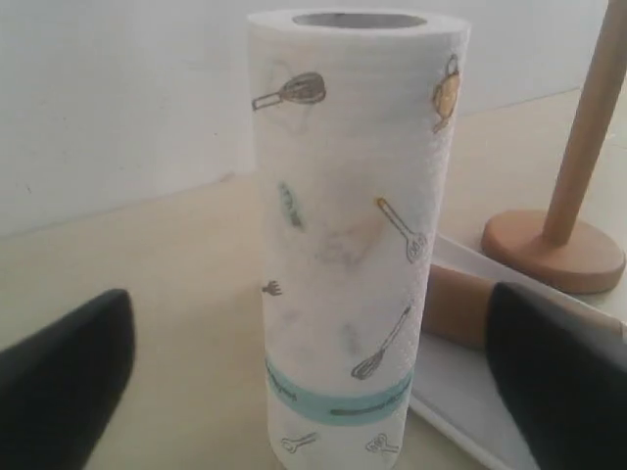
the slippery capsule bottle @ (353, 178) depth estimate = slippery capsule bottle not visible
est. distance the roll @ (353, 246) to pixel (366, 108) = 2.1 inches
